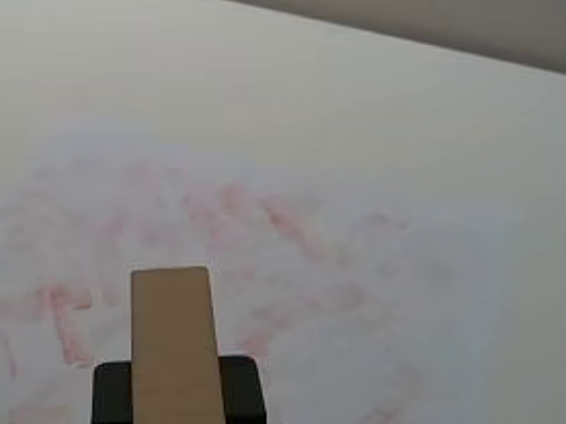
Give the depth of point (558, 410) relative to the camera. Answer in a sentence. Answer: Along the camera's viewing axis, point (558, 410) is 273 millimeters out.
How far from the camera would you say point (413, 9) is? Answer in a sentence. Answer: Point (413, 9) is at a depth of 460 millimeters.
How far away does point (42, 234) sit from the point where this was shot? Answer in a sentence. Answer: The camera sees point (42, 234) at a depth of 313 millimeters.
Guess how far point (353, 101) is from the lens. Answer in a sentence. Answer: The depth of point (353, 101) is 410 millimeters.
